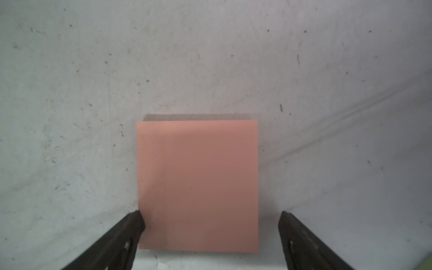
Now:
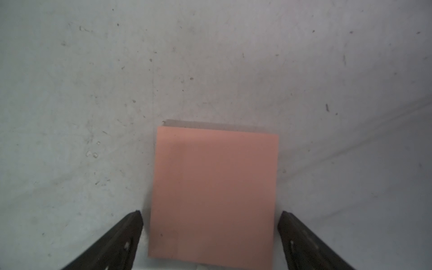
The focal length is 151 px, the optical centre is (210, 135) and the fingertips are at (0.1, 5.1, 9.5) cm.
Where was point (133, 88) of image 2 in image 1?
[89, 92]
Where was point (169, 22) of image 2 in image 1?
[124, 23]
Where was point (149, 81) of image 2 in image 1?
[105, 84]
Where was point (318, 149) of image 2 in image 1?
[272, 149]
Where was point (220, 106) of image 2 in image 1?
[176, 108]
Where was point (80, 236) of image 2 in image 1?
[43, 239]
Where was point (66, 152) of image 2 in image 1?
[24, 157]
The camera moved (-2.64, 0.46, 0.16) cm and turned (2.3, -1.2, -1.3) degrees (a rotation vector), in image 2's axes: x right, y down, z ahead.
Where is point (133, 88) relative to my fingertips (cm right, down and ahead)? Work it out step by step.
Same point in image 1: (89, 92)
Lens distortion: small
With the camera's turn undone = (89, 92) rotated by (-2.3, 1.2, 1.3) degrees = (96, 97)
Shift in x = 96 - 133 = -37 px
Pixels from centre = 96 - 210 = -114 px
Depth = (focal length * move right - pixels from centre * move ahead) / shift = (151 * (-2.64) - (-114) * 0.16) / (-37) = (-398.64 - (-18.24)) / (-37) = -380.4 / (-37) = 10.3 cm
Right of the camera ~ -5.2 cm
Down from the camera ~ -2.9 cm
From the fingertips = (right, down, depth) - fingertips = (-5.2, -2.9, 10.3) - (0.1, 5.1, 9.5) = (-5.3, -8.0, 0.8) cm
Between the fingers? no
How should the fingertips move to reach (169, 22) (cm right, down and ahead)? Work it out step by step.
Same point in image 1: (124, 23)
Lens distortion: small
With the camera's turn undone = (124, 23) rotated by (-2.3, 1.2, 1.3) degrees = (133, 32)
Shift in x = 133 - 169 = -36 px
Pixels from centre = 133 - 210 = -77 px
Depth = (focal length * move right - pixels from centre * move ahead) / shift = (151 * (-2.64) - (-77) * 0.16) / (-36) = (-398.64 - (-12.32)) / (-36) = -386.32 / (-36) = 10.7 cm
Right of the camera ~ -2.9 cm
Down from the camera ~ -7.4 cm
From the fingertips = (right, down, depth) - fingertips = (-2.9, -7.4, 10.7) - (0.1, 5.1, 9.5) = (-3.0, -12.5, 1.2) cm
Between the fingers? no
